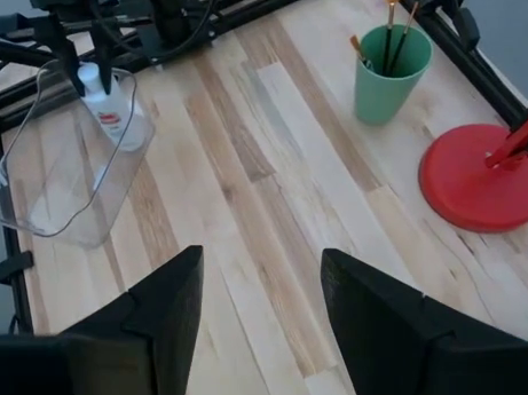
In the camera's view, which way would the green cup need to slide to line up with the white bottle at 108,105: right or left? left
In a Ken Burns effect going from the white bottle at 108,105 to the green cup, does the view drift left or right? right
